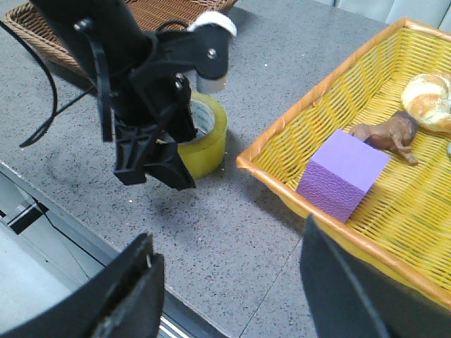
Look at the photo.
> Which side would I find the bread roll at 427,98 on relative to my fingers, left or right?
right
> For the next grasp on the toy horse at 388,134, shift left or shift right?
right
> The purple block at 343,174 - right of the hand or not? True or false?
true
> How far must the end effector move forward until its tips are level with the toy horse at 388,134 (centimeters)? Digits only.
30.7
> Is the tape at 212,137 within 3 cm of the gripper's line of approach? True or false?
false
